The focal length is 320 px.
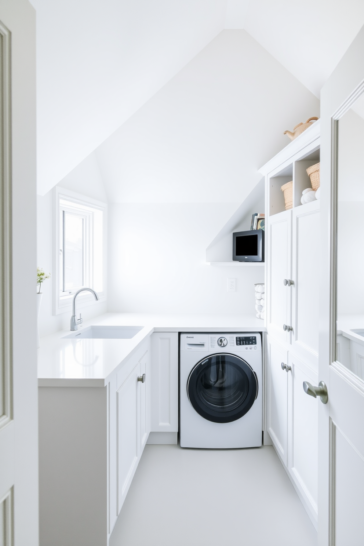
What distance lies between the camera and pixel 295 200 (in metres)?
1.86

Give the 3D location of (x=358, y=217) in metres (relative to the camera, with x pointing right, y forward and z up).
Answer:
(0.43, 0.78, 0.14)

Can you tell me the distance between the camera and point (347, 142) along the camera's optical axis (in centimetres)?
85

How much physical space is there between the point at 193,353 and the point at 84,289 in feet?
2.97

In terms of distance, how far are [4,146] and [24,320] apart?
13.4 inches

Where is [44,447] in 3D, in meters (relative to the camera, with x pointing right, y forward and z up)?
(-0.59, 1.36, -0.74)

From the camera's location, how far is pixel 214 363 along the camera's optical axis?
7.64 ft

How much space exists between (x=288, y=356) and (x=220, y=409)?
2.31 feet

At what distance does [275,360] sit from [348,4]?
1.90 metres

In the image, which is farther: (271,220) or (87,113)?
(271,220)

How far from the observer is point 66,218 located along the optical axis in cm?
250

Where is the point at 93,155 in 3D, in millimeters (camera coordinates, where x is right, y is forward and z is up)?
(-735, 2641, 975)

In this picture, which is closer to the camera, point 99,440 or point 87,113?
point 99,440

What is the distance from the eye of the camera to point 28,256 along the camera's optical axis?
0.69 m

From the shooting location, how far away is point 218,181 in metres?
2.79

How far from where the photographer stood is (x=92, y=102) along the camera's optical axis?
5.39ft

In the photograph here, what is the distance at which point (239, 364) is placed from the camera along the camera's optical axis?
232 centimetres

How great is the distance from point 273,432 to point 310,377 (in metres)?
0.84

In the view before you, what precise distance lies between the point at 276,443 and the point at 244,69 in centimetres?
254

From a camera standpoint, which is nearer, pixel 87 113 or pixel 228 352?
pixel 87 113

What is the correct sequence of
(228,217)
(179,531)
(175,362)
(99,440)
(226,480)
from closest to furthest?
(99,440)
(179,531)
(226,480)
(175,362)
(228,217)

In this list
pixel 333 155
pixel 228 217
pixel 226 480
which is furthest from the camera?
pixel 228 217

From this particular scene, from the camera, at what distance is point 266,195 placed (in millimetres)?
2396
